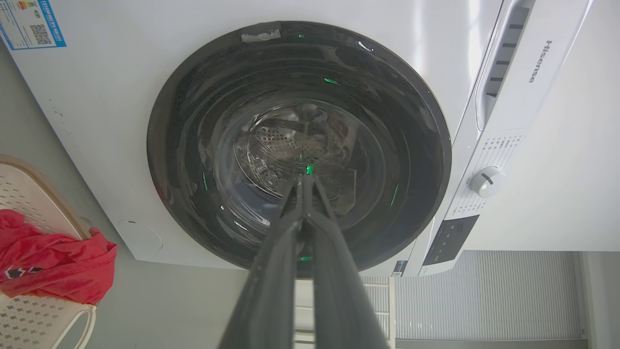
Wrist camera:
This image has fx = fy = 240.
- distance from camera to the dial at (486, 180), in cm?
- 42.7 cm
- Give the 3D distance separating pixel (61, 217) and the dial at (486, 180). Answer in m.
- 0.698 m
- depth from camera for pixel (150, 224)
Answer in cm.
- 53.4 cm
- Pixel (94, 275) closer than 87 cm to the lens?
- Yes
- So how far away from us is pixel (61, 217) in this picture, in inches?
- 13.0 in
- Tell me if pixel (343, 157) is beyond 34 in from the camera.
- No
